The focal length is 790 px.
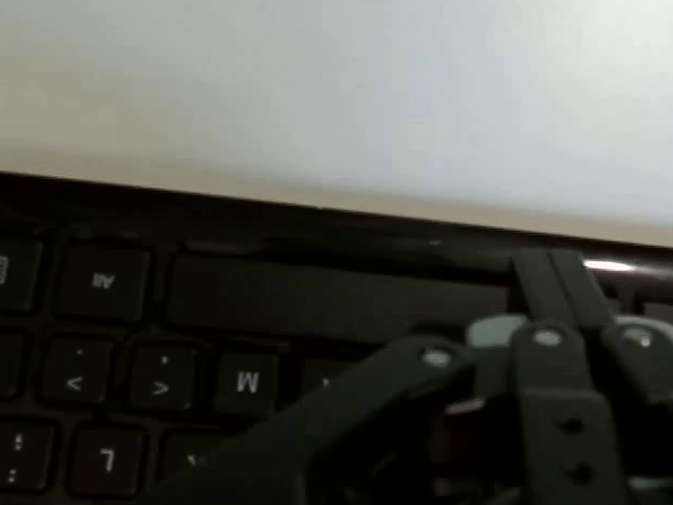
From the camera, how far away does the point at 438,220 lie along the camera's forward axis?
207mm

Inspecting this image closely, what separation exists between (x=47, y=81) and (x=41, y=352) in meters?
0.070

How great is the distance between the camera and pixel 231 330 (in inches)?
7.34

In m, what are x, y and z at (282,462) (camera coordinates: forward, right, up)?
(0.099, -0.006, -0.026)

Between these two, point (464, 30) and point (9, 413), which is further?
point (464, 30)

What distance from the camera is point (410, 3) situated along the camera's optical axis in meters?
0.218

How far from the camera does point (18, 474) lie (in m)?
0.178

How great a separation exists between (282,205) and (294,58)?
1.73 inches

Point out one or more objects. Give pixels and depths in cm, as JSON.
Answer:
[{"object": "keyboard", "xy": [241, 223], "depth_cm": 19.3}, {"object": "space bar", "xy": [338, 300], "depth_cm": 19.0}]

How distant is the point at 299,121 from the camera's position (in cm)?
21.1

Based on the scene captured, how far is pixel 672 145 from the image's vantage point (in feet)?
0.715

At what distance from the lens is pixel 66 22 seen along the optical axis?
210mm

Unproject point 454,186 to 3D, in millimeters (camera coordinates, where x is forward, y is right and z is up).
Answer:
(212, 32, 18)

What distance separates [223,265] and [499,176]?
0.079 metres

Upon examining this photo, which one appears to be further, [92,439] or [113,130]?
[113,130]

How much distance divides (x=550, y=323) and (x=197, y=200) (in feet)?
0.317

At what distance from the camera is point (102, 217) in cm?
19.1

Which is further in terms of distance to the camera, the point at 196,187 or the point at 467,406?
the point at 196,187
